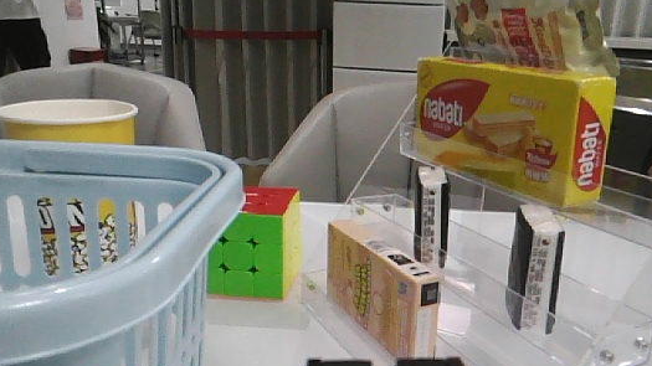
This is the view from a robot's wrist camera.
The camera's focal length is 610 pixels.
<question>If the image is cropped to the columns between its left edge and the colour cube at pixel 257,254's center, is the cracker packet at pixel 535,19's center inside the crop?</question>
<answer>no</answer>
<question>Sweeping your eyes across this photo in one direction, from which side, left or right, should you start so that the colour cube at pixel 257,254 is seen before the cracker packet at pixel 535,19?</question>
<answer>left</answer>
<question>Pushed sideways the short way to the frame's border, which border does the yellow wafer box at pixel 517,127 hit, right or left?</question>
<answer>right</answer>
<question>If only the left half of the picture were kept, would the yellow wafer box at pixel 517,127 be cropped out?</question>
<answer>yes</answer>
